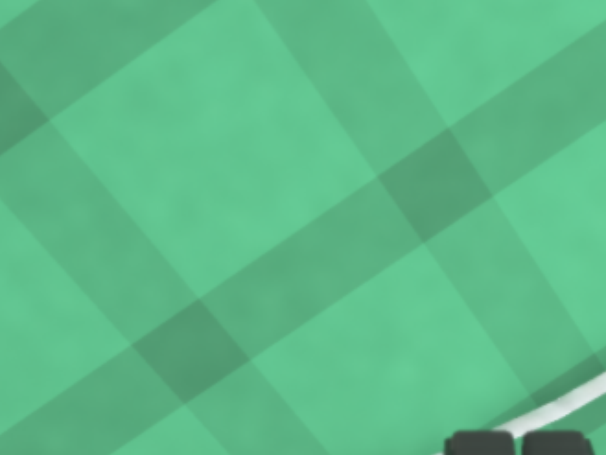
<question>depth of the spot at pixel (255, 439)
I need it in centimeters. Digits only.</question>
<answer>19.4</answer>
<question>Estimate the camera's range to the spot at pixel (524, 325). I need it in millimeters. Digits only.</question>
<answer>188</answer>
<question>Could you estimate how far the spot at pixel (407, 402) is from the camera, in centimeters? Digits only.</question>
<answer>19.2</answer>
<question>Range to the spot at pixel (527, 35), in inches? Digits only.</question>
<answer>6.7</answer>
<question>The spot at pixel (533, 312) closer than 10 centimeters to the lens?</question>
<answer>No.</answer>
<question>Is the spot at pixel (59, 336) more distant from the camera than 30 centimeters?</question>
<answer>No.</answer>
